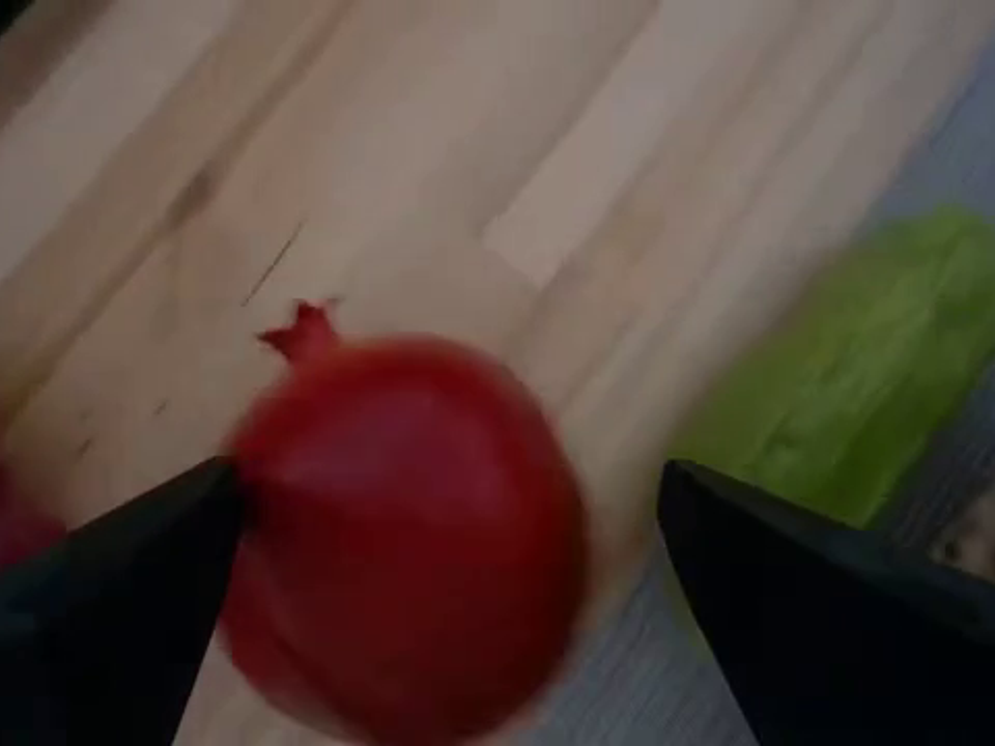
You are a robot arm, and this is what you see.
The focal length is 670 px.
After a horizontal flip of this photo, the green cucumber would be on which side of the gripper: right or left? Left
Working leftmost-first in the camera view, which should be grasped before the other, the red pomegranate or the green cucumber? The red pomegranate
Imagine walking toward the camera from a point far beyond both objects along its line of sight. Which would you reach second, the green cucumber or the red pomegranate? The red pomegranate
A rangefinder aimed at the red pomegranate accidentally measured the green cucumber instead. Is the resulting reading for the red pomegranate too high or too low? Too high
